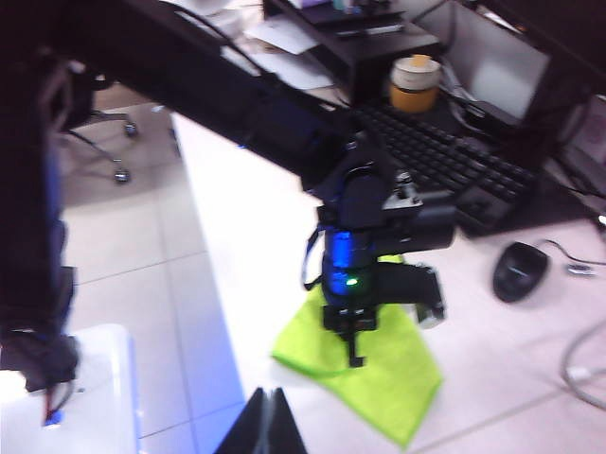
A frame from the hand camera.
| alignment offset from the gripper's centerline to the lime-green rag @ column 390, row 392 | Right by 3.7 inches / down by 12.9 inches. |
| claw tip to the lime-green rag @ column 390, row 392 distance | 16.7 inches. |
